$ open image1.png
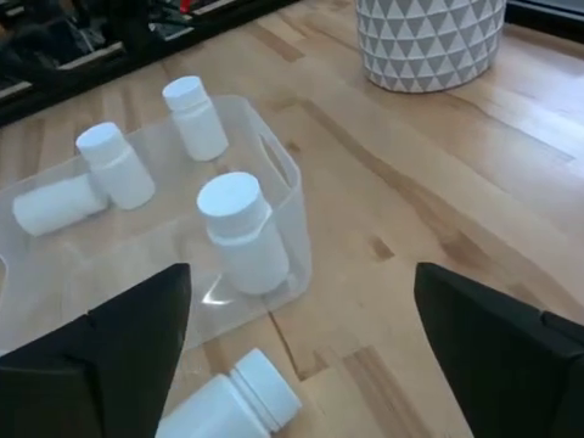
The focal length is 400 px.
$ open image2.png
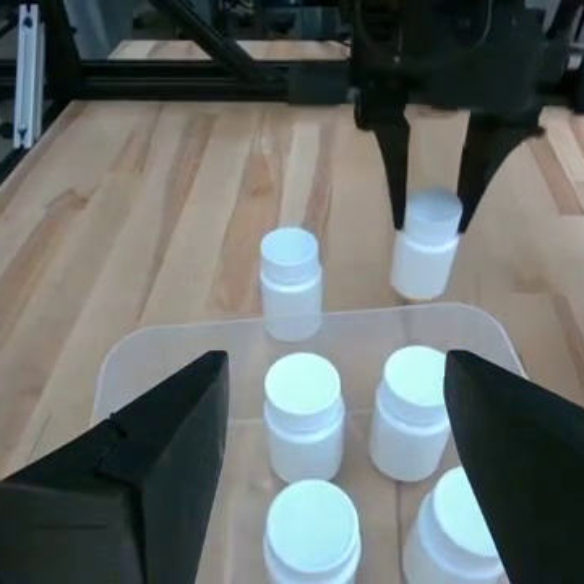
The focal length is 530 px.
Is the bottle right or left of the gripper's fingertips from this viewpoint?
Right.
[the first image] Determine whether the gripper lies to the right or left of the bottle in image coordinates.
Right.
